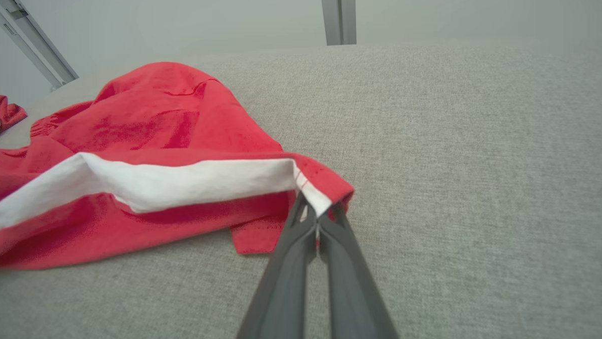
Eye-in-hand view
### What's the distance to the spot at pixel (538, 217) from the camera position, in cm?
about 12 cm

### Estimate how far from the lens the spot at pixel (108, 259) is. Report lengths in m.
about 0.16 m

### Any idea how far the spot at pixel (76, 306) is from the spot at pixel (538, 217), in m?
about 0.26 m

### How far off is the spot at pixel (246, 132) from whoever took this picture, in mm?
about 163 mm

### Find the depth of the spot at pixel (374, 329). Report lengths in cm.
about 5 cm

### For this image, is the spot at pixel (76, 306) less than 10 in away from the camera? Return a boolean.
true

